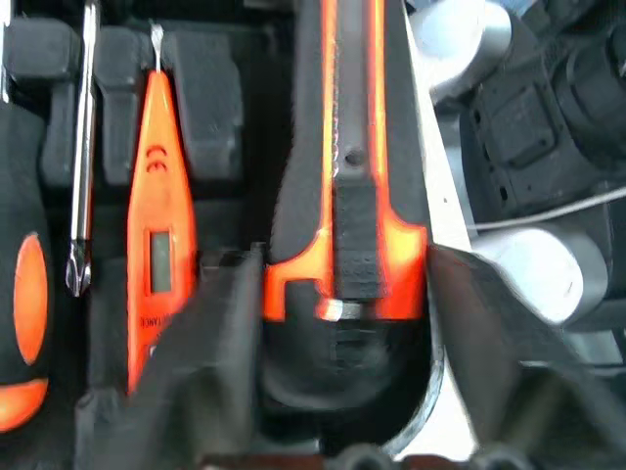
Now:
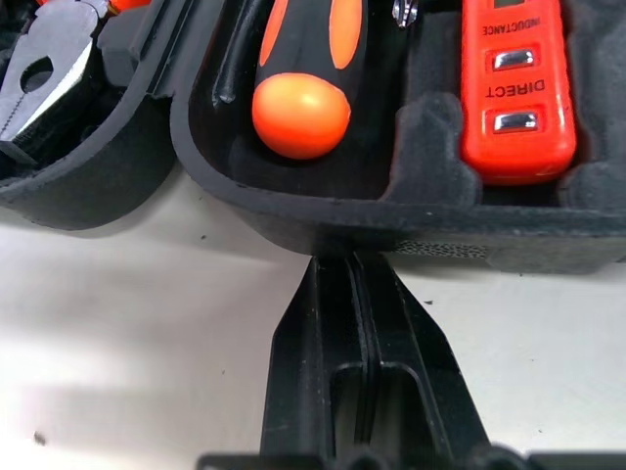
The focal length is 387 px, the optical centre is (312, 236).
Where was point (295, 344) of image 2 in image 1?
on the gripper
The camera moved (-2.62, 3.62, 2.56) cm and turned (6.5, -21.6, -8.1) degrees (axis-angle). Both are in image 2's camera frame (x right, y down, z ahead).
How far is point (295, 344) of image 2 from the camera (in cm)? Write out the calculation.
Same point in image 1: it moves with the camera, so can't triangulate
Estimated depth ≈ 6.3 cm
